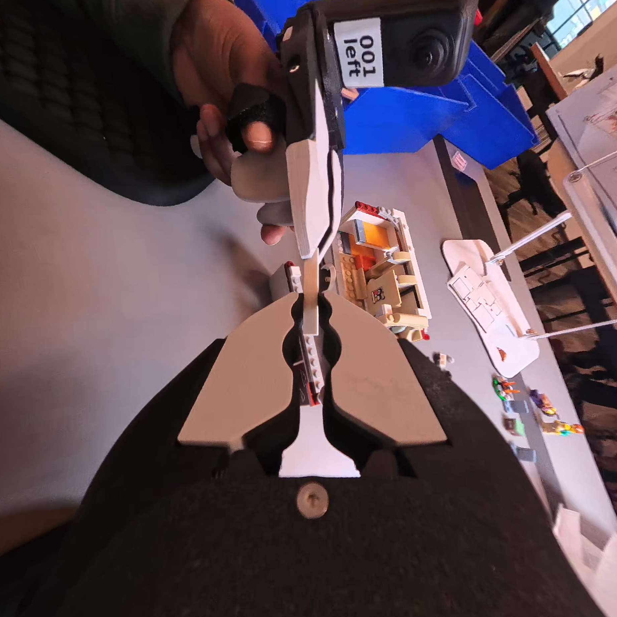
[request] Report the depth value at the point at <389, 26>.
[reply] 15.9 cm
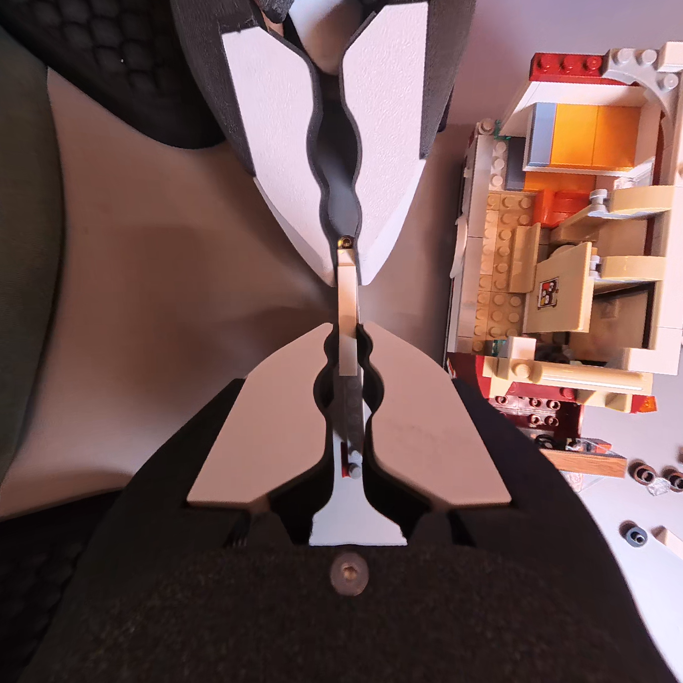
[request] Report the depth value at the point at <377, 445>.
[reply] 7.4 cm
